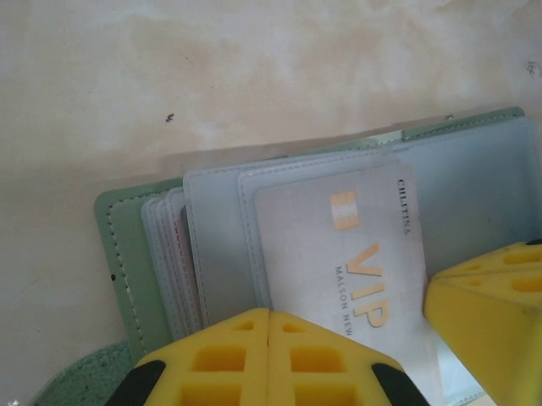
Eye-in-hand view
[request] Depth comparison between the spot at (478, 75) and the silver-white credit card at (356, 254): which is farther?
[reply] the spot at (478, 75)
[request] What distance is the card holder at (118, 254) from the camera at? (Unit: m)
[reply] 0.092 m
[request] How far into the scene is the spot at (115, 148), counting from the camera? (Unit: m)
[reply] 0.093 m
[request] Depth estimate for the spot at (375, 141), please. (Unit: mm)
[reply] 118 mm
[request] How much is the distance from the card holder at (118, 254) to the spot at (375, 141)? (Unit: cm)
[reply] 9.1 cm
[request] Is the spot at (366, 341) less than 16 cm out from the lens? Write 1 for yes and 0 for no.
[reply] 1
